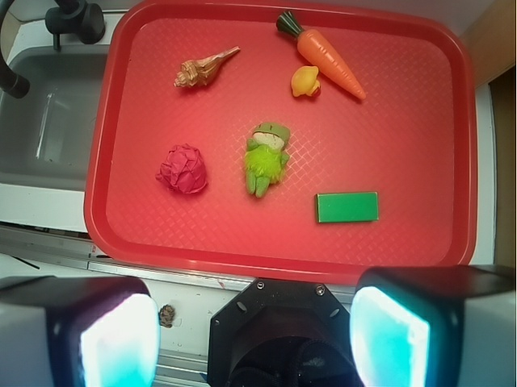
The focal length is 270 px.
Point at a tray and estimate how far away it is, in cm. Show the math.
Pixel: (404, 234)
Opposite edges: (98, 122), (476, 157)
Size in pixels = √((476 − 98)² + (157 − 122)²) = 380 px
Actual size ≈ 42.3 cm
Depth = focal length × actual size / size in pixels = 270 × 42.3 / 380 = 30.1 cm
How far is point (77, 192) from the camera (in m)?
0.30
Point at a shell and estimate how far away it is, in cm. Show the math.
Pixel: (203, 70)
Opposite edges: (204, 58), (210, 80)
Size in pixels = √((210 − 204)² + (80 − 58)²) = 23 px
Actual size ≈ 2.5 cm
Depth = focal length × actual size / size in pixels = 270 × 2.5 / 23 = 29.3 cm
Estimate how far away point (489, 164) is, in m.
0.29
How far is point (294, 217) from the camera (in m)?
0.29
